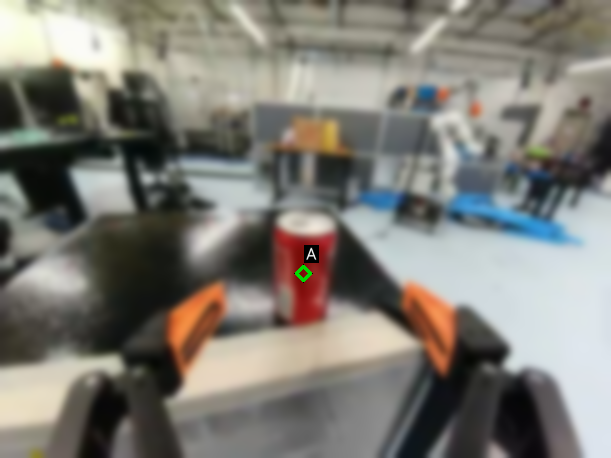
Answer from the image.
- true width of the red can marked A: 5.3cm
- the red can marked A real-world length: 11.1cm
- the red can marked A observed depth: 19.7cm
